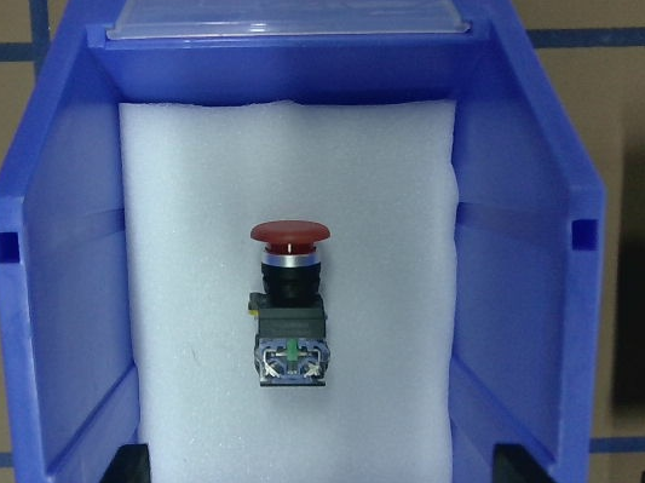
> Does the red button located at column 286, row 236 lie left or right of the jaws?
left
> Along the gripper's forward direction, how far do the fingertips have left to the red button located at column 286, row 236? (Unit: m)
0.106
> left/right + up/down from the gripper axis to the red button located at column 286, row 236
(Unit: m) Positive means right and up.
-0.012, 0.054
